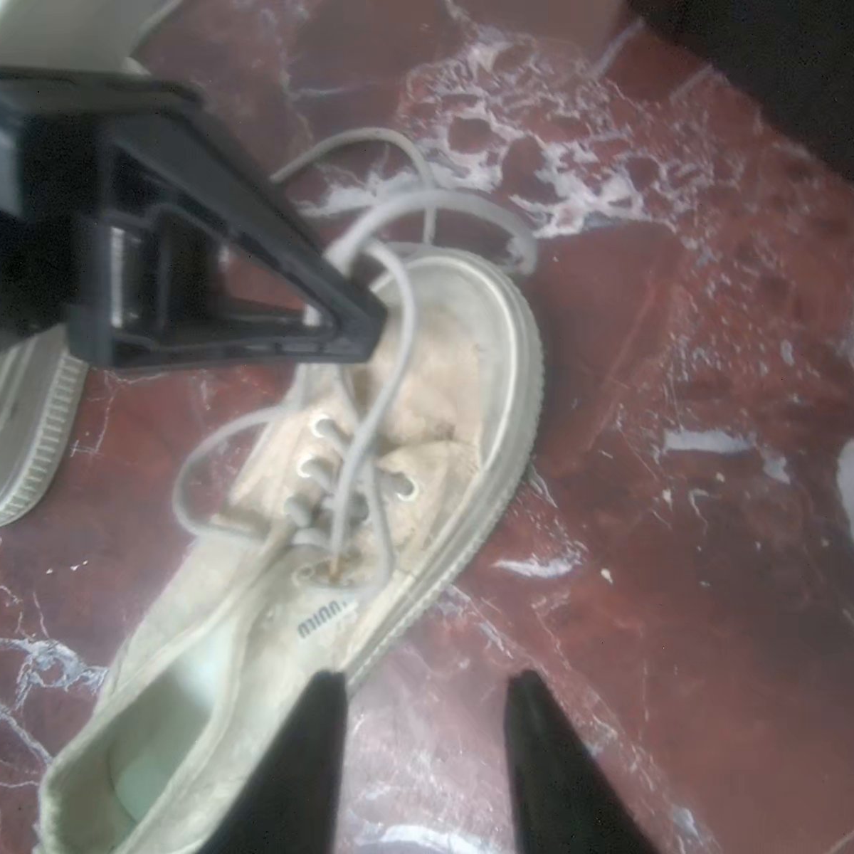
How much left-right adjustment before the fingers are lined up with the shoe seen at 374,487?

left: 1.9 centimeters

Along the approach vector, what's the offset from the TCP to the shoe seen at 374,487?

8.5 centimeters

